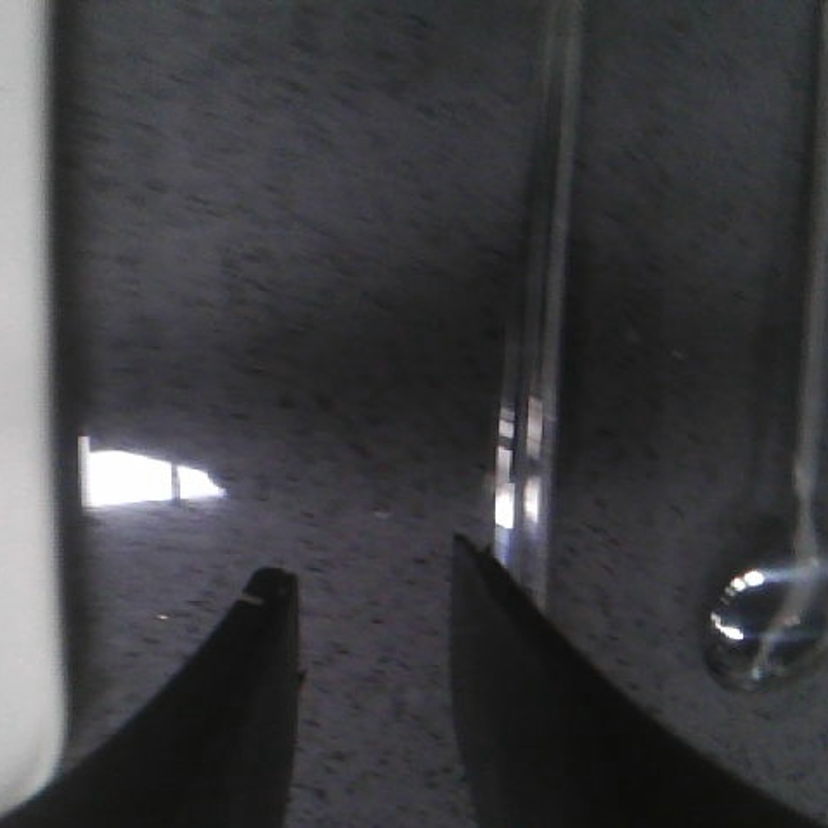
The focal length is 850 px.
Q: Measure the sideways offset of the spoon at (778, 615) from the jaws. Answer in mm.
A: right: 101 millimetres
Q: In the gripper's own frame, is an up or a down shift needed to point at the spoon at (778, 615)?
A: down
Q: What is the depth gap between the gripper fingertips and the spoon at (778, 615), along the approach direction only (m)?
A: 0.087 metres
